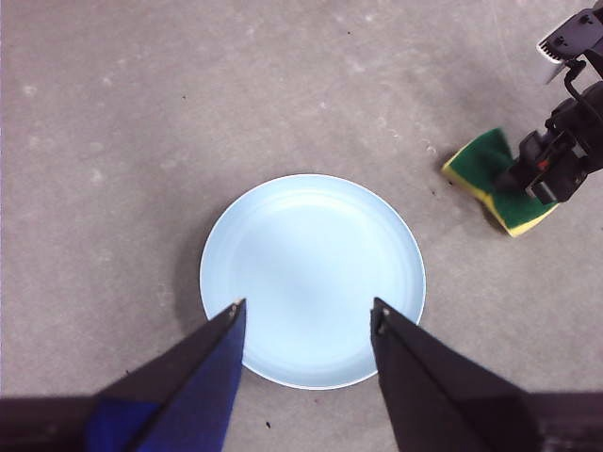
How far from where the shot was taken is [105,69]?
49.9 centimetres

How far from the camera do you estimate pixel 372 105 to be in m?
0.509

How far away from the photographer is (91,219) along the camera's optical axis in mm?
417

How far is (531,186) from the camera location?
39.6 cm

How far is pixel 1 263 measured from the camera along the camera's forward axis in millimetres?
391

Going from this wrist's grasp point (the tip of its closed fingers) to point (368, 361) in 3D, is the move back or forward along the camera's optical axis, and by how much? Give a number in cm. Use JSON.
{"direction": "forward", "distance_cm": 23.7}

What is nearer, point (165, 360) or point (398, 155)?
point (165, 360)

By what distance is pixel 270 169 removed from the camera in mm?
458

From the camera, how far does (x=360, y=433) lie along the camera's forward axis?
0.355 meters

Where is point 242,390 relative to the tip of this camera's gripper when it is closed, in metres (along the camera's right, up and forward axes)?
(-0.056, -0.111, 0.229)

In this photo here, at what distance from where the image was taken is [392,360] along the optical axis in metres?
0.107

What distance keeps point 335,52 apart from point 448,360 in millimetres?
514

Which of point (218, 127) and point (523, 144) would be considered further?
point (218, 127)

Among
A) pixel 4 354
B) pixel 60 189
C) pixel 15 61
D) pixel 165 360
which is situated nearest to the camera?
pixel 165 360

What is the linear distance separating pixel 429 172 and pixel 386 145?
0.057 m

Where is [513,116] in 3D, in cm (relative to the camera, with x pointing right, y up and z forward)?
(24.6, 13.3, 51.8)

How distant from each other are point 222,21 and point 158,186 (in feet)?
0.821

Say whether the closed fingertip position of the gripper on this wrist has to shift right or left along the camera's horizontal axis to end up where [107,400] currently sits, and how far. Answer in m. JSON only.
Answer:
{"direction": "left", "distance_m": 0.027}

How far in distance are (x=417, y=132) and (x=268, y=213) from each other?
0.206 m

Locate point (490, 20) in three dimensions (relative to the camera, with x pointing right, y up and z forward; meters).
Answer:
(0.249, 0.284, 0.589)

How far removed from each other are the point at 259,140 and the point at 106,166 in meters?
0.160

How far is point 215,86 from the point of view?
1.645ft

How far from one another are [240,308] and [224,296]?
0.278 metres

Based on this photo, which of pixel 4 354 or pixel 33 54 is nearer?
pixel 4 354

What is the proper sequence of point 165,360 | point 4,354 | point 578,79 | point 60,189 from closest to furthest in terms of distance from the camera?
point 165,360 < point 4,354 < point 60,189 < point 578,79

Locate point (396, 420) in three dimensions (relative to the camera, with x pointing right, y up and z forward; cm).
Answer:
(2.2, -4.9, 10.8)

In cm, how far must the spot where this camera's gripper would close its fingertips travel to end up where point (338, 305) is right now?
26.7
